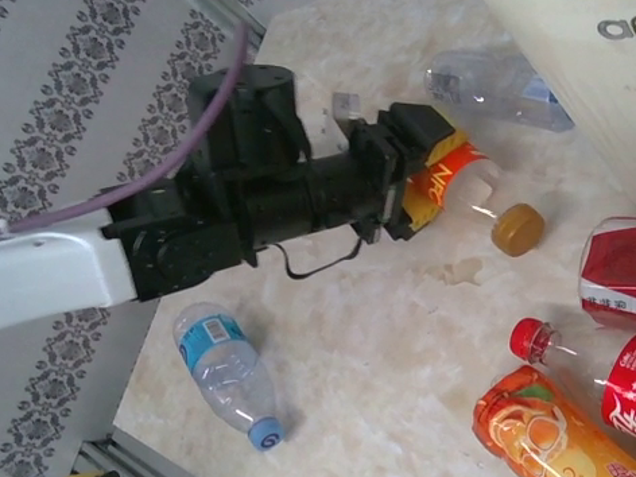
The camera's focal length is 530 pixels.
If the brown cap @ column 519, row 231 is tapped gently on its left side as the camera sees it, so it shifts a bit, are the bottle @ column 228, row 372 and the brown cap @ column 519, row 231 further apart or closer together afterwards?
=> further apart
If I stand where the camera is, which way do I move my hand to go from the bottle @ column 228, row 372 to the brown cap @ column 519, row 231, left or right?
=> right
Which would use up more space in a suitcase: the bottle @ column 228, row 372 or the brown cap @ column 519, row 231?
=> the bottle
Treating the picture as a map oriented with north at the top, which is further south: the bottle @ column 228, row 372 or the brown cap @ column 519, row 231?
=> the bottle
A graduated filter darkens the photo progressively toward its bottom edge. Which of the brown cap @ column 519, row 231 or the bottle @ column 228, row 372 gets darkened more?
=> the bottle
Would it be wrong to call the brown cap @ column 519, row 231 the smaller one compared with the bottle @ column 228, row 372?
=> no
